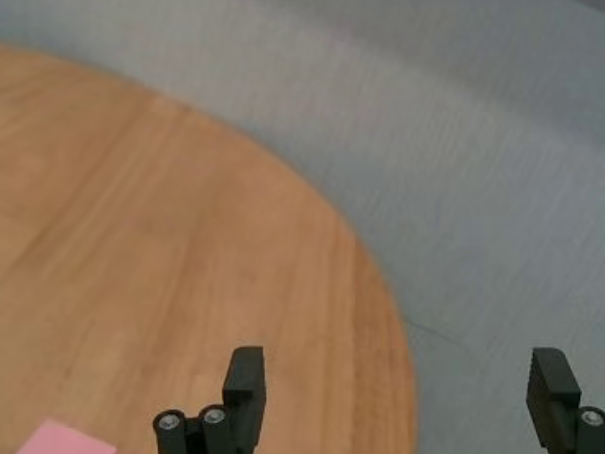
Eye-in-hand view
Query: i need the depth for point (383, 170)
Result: 56.4 cm
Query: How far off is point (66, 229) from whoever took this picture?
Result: 40.6 cm
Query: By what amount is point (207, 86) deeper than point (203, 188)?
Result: 9.8 cm
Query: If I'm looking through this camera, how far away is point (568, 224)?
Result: 52.7 cm
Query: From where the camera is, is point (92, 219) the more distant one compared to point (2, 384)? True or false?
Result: true
